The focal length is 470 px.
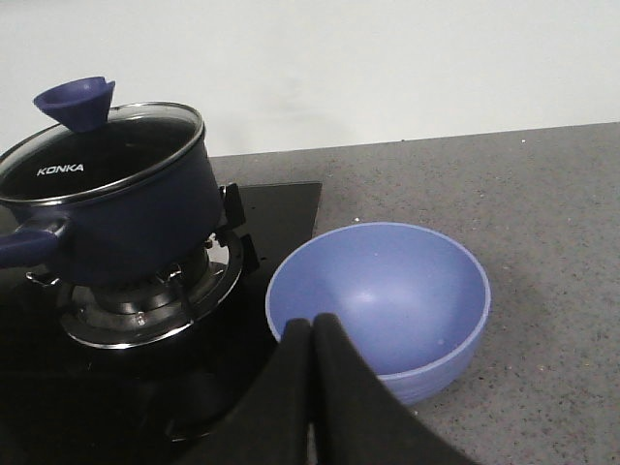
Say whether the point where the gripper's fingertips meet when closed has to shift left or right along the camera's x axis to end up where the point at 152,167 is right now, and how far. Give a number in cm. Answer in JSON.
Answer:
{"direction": "left", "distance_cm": 11.8}

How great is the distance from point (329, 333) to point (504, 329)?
0.307 m

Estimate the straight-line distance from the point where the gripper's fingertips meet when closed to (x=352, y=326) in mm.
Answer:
264

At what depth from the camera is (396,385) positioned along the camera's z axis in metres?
0.265

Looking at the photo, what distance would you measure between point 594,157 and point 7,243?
1.893 ft

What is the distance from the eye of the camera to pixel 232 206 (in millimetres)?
497

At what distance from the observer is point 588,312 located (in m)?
0.369

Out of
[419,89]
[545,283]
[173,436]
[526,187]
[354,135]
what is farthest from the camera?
[354,135]

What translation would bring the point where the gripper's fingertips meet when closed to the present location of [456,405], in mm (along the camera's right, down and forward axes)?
(96, 91, 204)

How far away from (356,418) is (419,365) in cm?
29.0

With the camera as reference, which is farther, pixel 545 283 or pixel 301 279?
pixel 545 283

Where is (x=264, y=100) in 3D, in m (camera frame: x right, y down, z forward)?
(-0.066, -0.166, 0.645)

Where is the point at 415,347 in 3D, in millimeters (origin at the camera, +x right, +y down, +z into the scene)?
(76, 93, 355)

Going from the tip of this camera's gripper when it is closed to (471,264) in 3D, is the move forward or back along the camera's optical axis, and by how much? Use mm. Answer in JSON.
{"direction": "forward", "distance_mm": 216}

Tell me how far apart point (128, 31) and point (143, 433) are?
0.495 meters

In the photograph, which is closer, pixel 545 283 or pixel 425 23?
pixel 545 283

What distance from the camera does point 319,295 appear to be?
369 millimetres

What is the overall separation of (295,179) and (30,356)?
1.117ft

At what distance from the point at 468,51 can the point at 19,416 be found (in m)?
0.584

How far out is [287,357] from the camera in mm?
92

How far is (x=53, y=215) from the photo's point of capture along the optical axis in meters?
0.337

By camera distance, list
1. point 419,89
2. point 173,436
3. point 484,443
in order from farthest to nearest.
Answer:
point 419,89 → point 173,436 → point 484,443

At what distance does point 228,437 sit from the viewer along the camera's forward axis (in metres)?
0.067

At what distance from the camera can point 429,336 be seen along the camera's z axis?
359 mm

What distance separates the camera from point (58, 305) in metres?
0.455

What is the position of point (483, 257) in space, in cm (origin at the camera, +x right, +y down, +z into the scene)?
(15.7, 3.2, 43.9)

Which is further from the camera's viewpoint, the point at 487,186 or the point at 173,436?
the point at 487,186
